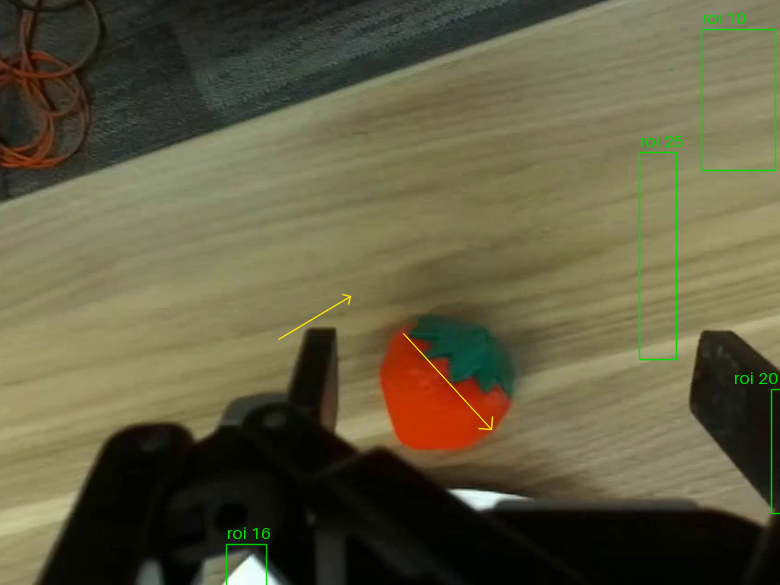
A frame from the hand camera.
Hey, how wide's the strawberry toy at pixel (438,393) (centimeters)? 4.5 cm
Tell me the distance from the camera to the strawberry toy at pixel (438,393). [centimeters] 21.4 cm
